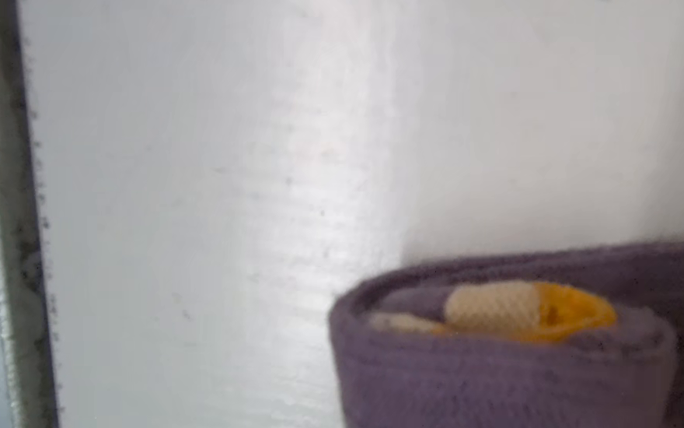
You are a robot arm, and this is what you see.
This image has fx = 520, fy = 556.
Input: Measure how far pixel (614, 267) and pixel (663, 150) are from each other. Answer in cm. Number only.
Output: 2.0
Input: I'm trying to figure out if pixel (420, 123) or pixel (16, 325) is closer to the camera. Which?
Output: pixel (420, 123)
Input: Tell me the distance from the viewpoint to pixel (531, 36). Answer in cm. Number only.
Output: 8.6
Input: i need the depth for pixel (334, 18)
Answer in cm. Number only.
Output: 9.7
Input: How far from pixel (16, 325) is pixel (334, 18), in cm? Number only.
Output: 9.0
Input: How far from the camera would you say pixel (614, 267) is, in cm? Number only.
Output: 8.4
Input: Kindly provide the distance between pixel (673, 219) and pixel (531, 36). Answer in cm. Number only.
Output: 3.8
Input: what is distance of pixel (663, 150) to the camera
Answer in cm. Number only.
Output: 8.1
